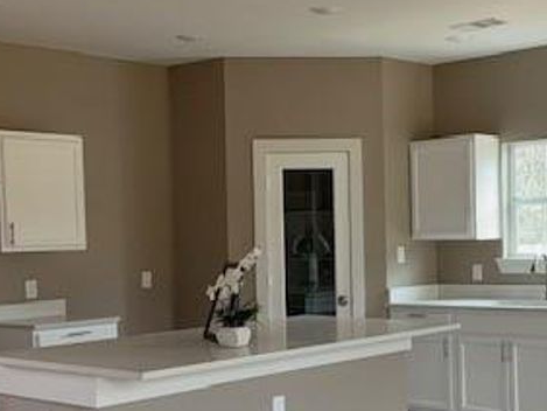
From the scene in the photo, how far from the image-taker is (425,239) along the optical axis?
7.87 m

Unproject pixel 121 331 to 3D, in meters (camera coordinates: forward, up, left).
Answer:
(7.71, -0.93, 1.12)

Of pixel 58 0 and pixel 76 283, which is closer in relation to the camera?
pixel 58 0

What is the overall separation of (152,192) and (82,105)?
87cm

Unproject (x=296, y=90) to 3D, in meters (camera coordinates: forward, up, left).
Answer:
(7.63, 0.85, -0.18)

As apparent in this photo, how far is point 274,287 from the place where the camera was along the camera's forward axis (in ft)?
24.9

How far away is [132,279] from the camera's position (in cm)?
774

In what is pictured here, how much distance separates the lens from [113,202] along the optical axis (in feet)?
25.1

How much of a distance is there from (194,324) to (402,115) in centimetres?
227

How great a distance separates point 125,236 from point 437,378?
8.30 ft

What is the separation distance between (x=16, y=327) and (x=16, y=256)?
2.10 feet

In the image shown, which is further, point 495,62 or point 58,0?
point 495,62

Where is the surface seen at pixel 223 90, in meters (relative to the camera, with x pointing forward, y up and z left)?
(7.60, 0.84, 0.36)

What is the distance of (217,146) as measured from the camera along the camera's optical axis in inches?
301

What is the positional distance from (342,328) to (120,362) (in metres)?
1.63

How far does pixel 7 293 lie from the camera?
6.98 meters

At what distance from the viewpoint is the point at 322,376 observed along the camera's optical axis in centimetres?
532

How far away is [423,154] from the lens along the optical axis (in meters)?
7.76

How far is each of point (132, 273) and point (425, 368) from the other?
90.0 inches

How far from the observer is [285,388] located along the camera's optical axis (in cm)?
511
